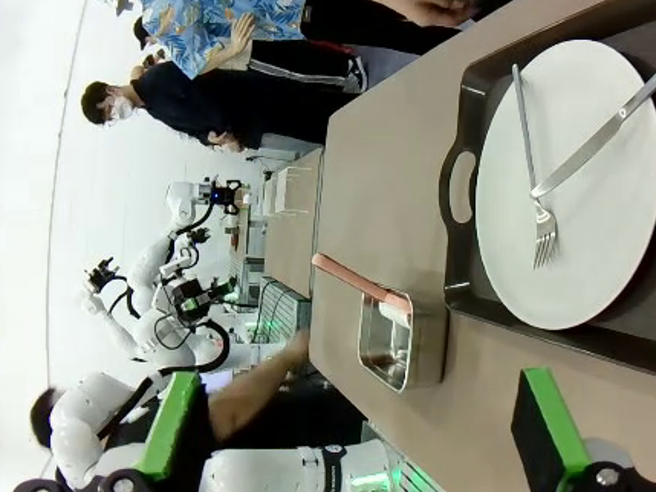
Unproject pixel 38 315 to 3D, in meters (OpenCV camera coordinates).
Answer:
(-2.517, 0.602, 4.354)

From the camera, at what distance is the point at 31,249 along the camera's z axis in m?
4.322

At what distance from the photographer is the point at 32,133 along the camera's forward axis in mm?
4292

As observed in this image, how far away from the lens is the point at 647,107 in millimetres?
351

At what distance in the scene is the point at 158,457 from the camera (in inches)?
4.36

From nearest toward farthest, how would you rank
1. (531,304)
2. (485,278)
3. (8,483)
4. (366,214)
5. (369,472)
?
1. (531,304)
2. (485,278)
3. (366,214)
4. (369,472)
5. (8,483)

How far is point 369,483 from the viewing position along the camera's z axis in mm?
1114

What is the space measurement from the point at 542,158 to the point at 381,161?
1.579 ft

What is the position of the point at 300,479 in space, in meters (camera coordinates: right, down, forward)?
(-0.064, 0.487, 1.092)

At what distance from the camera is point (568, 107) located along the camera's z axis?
45.7 cm

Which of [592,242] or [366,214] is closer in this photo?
[592,242]

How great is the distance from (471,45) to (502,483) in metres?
0.537

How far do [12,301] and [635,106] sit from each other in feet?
16.258

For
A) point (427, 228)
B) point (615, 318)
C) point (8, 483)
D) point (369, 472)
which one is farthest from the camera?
point (8, 483)

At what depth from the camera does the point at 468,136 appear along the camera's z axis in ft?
2.065

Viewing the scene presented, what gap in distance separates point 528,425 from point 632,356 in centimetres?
30.0

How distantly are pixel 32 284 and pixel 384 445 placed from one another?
13.598ft

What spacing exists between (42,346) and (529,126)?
4806 mm

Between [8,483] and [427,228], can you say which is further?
[8,483]

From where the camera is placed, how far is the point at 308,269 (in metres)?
2.230

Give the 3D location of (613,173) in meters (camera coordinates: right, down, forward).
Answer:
(0.227, -0.058, 0.398)

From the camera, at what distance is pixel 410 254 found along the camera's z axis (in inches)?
32.06

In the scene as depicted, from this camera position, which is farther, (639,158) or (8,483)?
(8,483)
